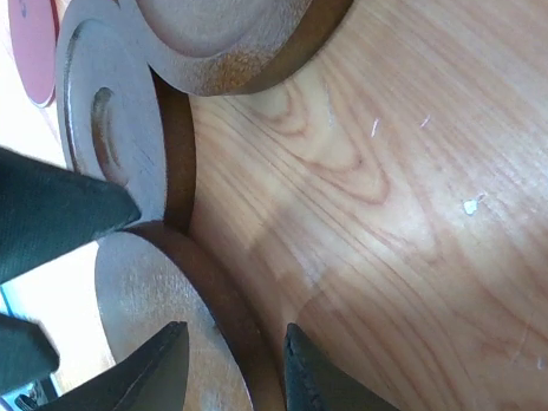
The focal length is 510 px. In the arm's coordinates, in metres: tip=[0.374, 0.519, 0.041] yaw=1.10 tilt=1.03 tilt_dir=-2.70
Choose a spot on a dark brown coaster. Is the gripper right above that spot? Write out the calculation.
Dark brown coaster: at (228, 34)
Where the gripper would land: (241, 327)
Offset right in the picture ≈ -0.001 m
Offset up in the picture ≈ 0.079 m
Picture right, in the arm's axes = (cos(yaw), sin(yaw)) = (cos(1.10), sin(1.10)) = (0.454, 0.891)
Picture up, in the arm's axes = (-sin(yaw), cos(yaw)) = (-0.891, 0.454)
Move = offset right · picture right + offset up · picture up = -0.001 · (0.454, 0.891) + 0.079 · (-0.891, 0.454) = (-0.071, 0.035) m
Target = tip + move = (0.374, 0.519) + (-0.071, 0.035) = (0.303, 0.554) m
Distance to move = √((-0.071)² + 0.035²) = 0.079 m
Lined up (within 0.02 m)? 0.079 ≥ 0.02, so no
